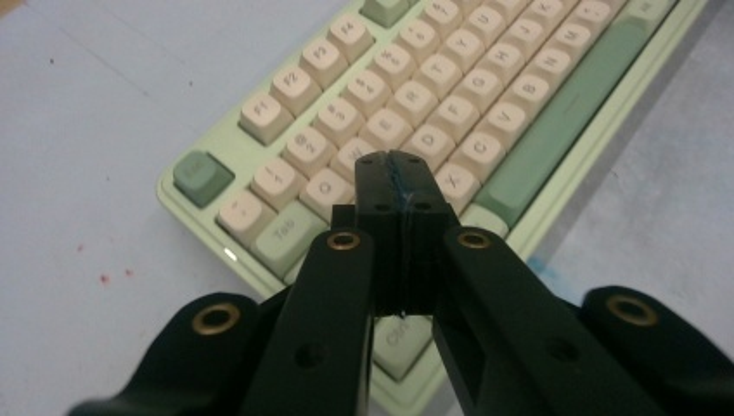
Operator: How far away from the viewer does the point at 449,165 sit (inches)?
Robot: About 5.9 in
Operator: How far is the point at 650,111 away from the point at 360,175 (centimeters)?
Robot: About 16.7 cm
